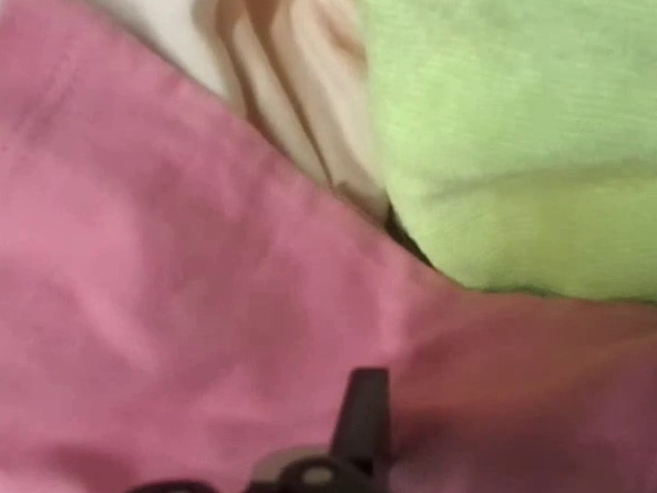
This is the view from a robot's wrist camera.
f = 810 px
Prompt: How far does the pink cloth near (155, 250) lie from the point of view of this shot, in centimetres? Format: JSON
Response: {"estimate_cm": 17.5}

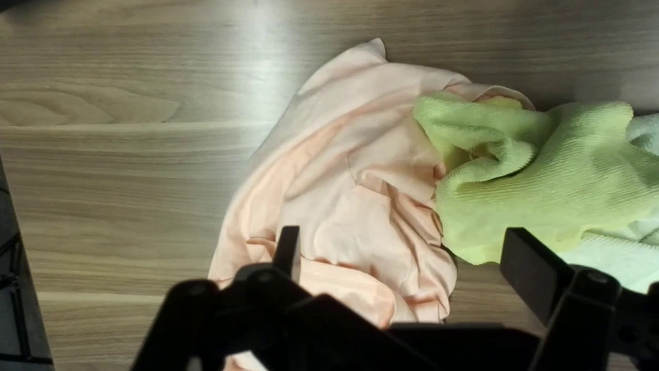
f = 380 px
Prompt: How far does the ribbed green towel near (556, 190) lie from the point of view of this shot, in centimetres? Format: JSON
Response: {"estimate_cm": 23.5}

